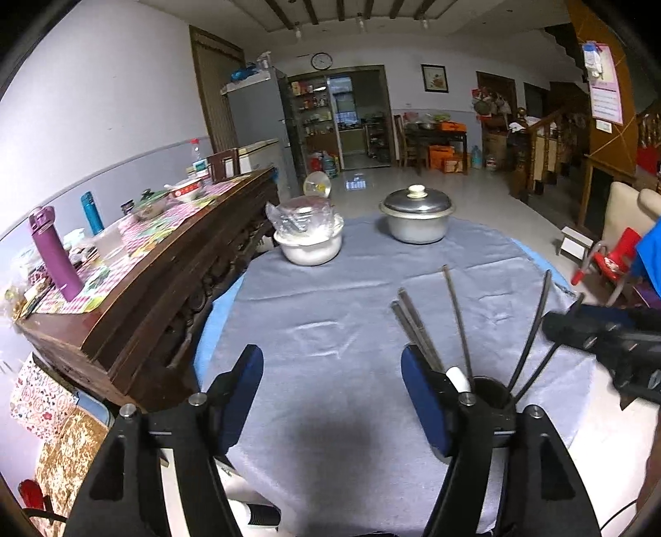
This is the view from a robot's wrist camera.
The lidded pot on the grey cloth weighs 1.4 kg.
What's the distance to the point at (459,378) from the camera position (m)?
0.217
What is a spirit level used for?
A spirit level is used to check whether a surface is perfectly horizontal or vertical.
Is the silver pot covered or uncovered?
The pot is covered with its lid.
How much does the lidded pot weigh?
The lidded pot weighs 1.4 kg.
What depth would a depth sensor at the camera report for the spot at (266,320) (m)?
0.504
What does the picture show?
A wide-angle view of a home interior with black robot grippers over a round table covered in grey cloth, holding a lidded pot, a white bowl and some sticks in a dark holder.
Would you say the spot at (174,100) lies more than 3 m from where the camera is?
no
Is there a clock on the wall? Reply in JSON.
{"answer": "yes"}
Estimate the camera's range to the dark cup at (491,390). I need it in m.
0.210
